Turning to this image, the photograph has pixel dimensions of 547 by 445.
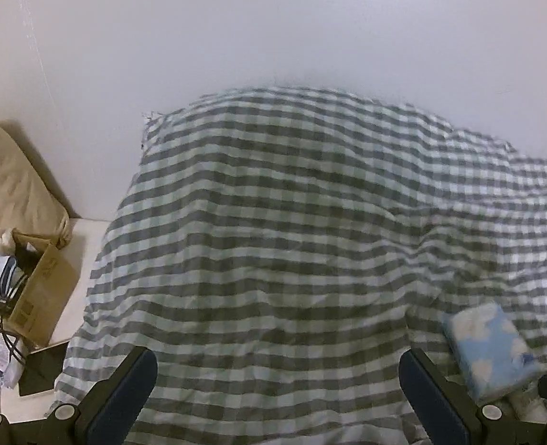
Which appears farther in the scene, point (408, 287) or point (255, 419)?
point (408, 287)

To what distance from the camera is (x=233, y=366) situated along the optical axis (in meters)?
0.18

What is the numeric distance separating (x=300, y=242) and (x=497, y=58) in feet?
1.03

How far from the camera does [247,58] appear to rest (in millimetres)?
296

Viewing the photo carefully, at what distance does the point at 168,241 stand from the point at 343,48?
0.845ft

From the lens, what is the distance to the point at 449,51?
23.9 cm

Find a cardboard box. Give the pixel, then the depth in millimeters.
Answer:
[36,293], 336 millimeters

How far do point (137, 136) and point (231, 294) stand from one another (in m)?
0.30

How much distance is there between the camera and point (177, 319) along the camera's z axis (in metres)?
0.20

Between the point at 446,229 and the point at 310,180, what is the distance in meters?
0.14

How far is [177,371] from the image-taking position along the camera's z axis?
0.564 feet

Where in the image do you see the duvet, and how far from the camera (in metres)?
[289,226], 0.238 metres

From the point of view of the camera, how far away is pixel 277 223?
23.8 cm

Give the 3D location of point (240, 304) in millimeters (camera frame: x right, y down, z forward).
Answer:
(-24, 58, 205)

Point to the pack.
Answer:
(489, 345)

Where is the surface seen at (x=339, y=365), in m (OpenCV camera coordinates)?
(0.045, 0.096, 0.179)

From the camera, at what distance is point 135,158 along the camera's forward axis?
0.41 meters

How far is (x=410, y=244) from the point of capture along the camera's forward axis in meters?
0.25

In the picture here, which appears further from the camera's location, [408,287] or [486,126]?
[486,126]

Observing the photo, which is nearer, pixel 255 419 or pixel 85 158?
pixel 255 419
